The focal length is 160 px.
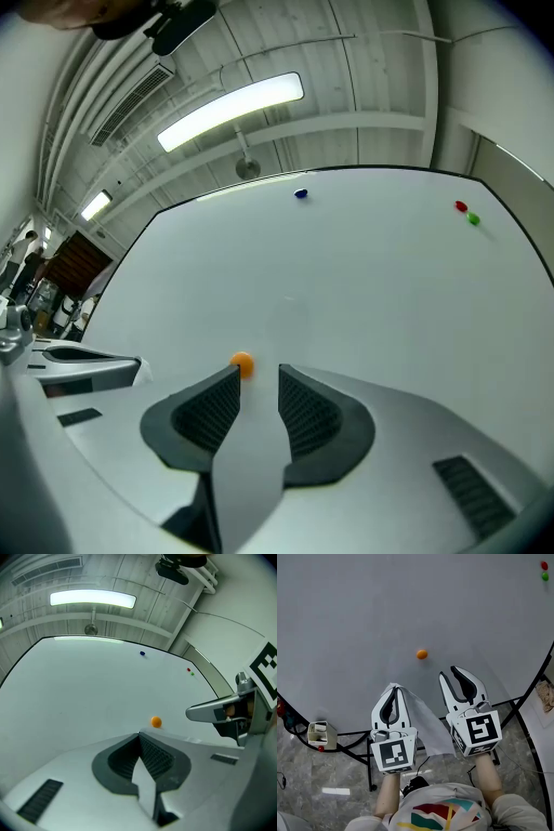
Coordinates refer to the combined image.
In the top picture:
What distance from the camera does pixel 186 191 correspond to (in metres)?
1.66

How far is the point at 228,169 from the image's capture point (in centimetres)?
141.8

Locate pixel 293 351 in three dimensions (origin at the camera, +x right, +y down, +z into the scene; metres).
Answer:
(0.018, 0.080, 0.168)

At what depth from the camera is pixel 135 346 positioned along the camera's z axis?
21.7cm

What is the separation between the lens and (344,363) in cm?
14.9

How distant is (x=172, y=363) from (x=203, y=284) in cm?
13.3

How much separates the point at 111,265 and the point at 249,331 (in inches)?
186.92

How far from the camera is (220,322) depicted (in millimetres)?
211

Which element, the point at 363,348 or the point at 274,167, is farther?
the point at 274,167

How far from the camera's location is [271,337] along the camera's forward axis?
184mm

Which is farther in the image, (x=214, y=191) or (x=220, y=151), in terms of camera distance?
(x=220, y=151)

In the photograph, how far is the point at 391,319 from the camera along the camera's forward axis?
16.0cm

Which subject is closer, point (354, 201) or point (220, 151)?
point (354, 201)

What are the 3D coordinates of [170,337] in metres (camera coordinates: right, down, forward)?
(-0.165, 0.094, 0.215)

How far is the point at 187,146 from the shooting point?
3.931 ft

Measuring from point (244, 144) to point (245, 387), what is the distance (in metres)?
1.46

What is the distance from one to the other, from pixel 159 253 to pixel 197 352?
322mm
